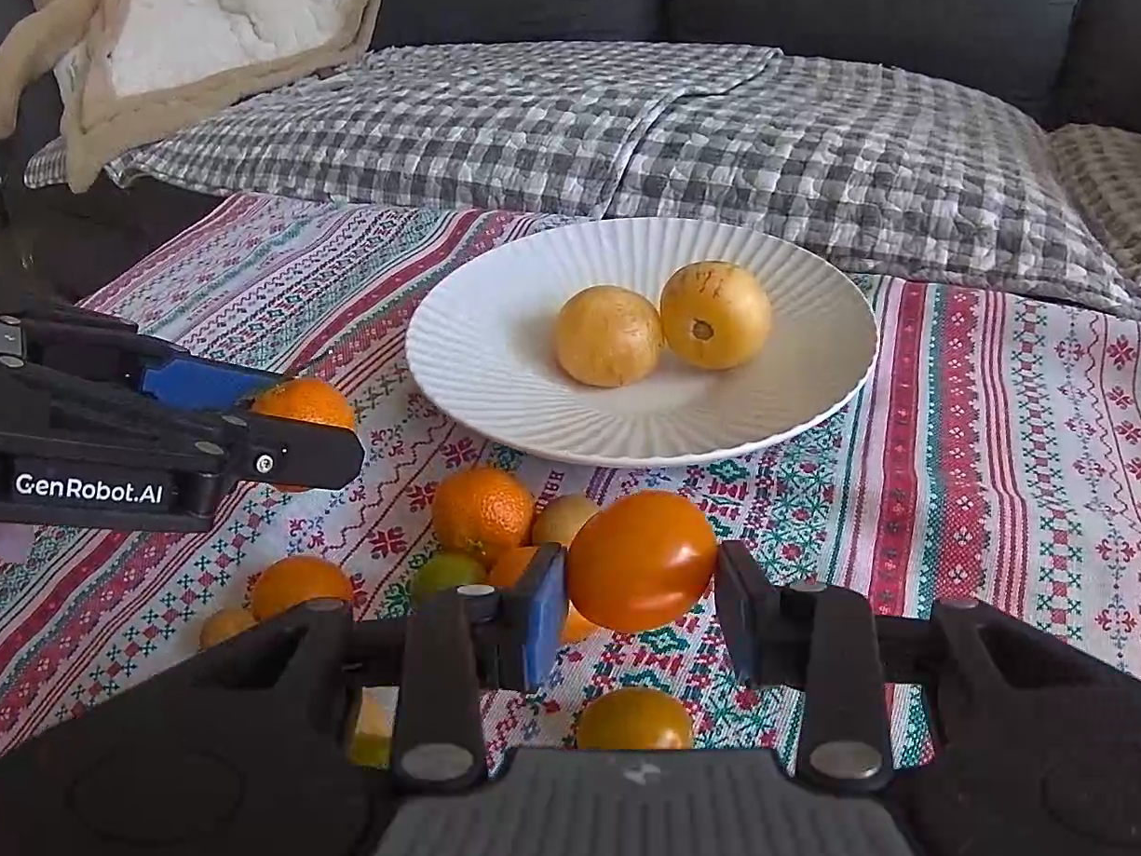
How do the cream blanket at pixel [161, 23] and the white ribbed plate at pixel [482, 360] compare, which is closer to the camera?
the white ribbed plate
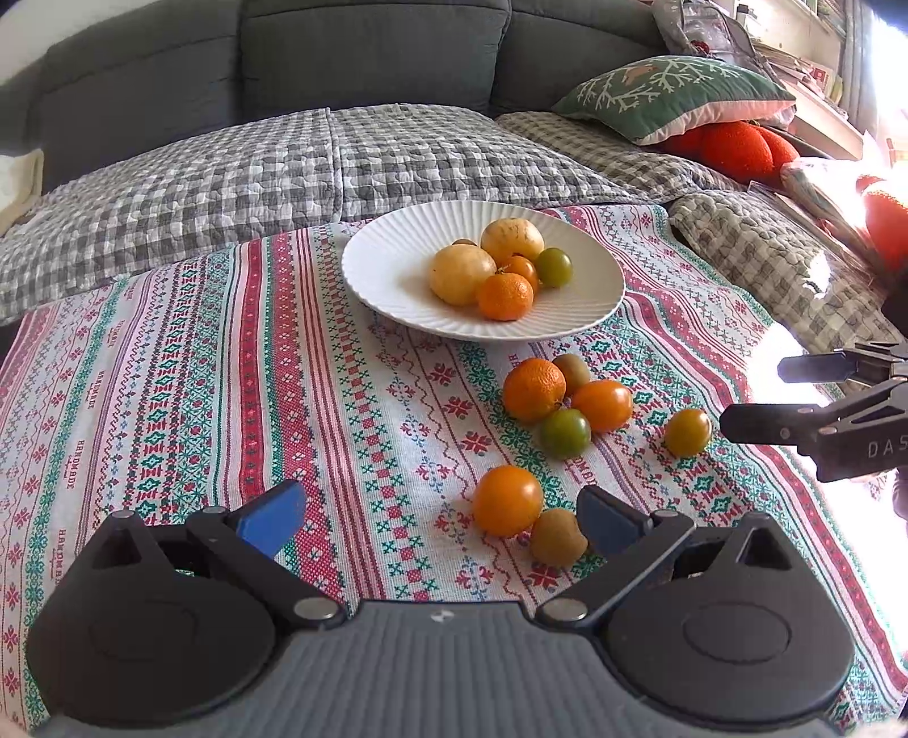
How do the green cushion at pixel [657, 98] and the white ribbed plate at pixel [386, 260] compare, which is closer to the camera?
the white ribbed plate
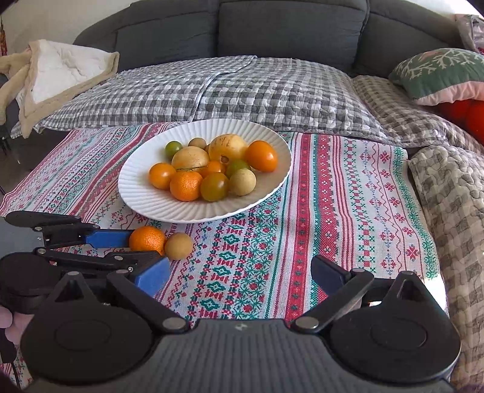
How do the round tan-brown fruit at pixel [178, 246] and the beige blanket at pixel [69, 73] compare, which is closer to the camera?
the round tan-brown fruit
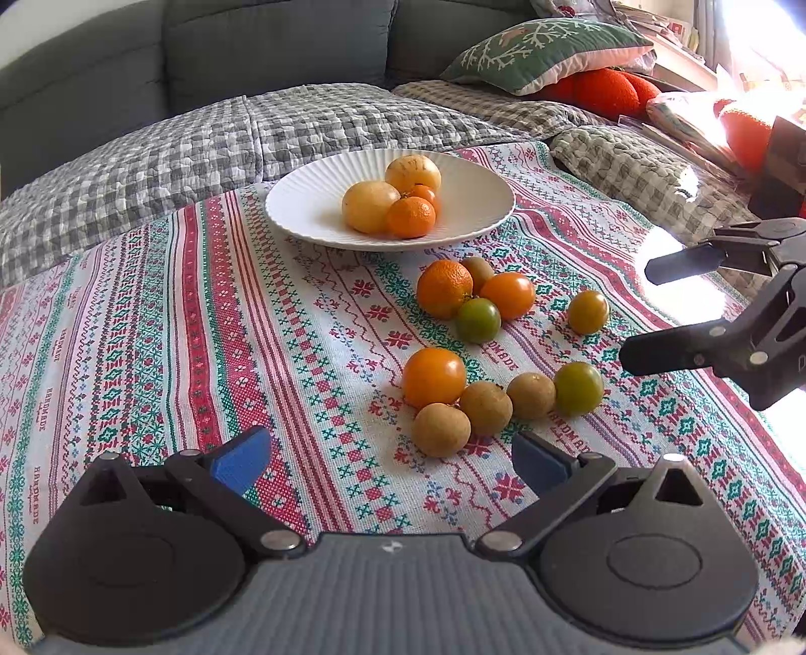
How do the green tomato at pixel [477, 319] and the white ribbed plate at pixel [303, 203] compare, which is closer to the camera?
the green tomato
